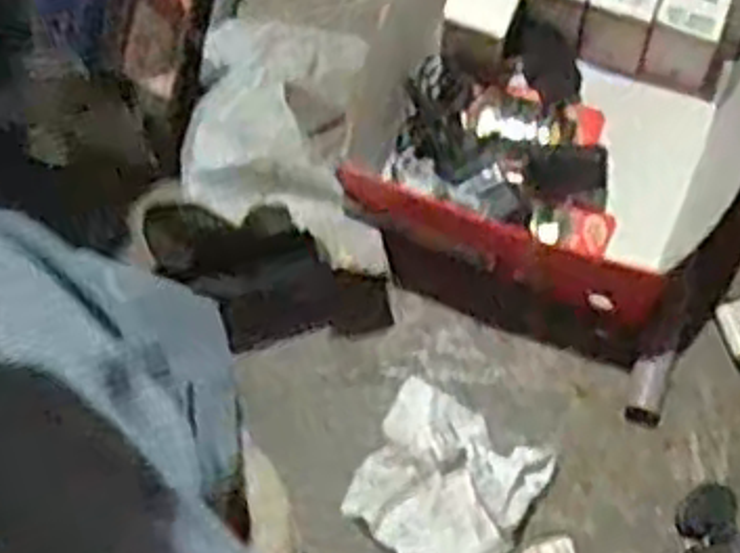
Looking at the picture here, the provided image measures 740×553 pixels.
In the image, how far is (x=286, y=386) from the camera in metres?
0.785

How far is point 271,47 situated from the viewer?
30.77 inches

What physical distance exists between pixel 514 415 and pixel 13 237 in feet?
1.469

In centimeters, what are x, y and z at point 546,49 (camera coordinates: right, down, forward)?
(13.0, -16.8, 85.4)

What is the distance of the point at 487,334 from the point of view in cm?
81.2

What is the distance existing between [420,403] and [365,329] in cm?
6.5

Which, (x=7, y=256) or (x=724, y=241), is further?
(x=724, y=241)

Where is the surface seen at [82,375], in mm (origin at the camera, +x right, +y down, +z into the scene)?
(-94, 33, 398)

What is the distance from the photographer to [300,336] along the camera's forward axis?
0.797m

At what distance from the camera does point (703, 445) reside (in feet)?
2.534

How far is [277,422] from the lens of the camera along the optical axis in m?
0.782

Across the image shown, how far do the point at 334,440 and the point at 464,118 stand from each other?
244 mm

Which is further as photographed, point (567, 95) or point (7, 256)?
point (567, 95)

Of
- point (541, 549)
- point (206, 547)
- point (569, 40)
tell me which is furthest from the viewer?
point (569, 40)

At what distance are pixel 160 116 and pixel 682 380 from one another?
1.315ft

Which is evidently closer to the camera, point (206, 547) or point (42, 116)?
point (206, 547)

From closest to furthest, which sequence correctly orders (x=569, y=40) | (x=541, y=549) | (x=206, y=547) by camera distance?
(x=206, y=547)
(x=541, y=549)
(x=569, y=40)

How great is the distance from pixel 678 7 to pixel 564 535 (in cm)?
36.4

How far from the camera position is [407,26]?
0.797 metres

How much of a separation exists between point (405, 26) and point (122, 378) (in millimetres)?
439

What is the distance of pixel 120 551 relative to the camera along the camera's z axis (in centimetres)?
38.3

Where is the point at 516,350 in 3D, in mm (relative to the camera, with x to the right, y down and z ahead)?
(102, 51, 807)

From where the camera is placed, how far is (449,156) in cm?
82.4
